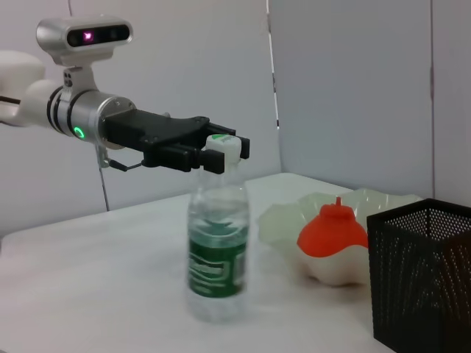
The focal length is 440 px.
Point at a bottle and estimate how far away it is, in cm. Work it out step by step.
Pixel: (218, 209)
Opposite edges: (187, 228), (248, 228)
Size in pixels = 248 − 187 = 61 px
Real size ≈ 5.8 cm
Distance from the camera = focal length × real size / size in pixels = 440 × 5.8 / 61 = 41.8 cm
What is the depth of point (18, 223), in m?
0.826
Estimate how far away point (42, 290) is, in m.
0.560
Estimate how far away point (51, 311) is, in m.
0.503
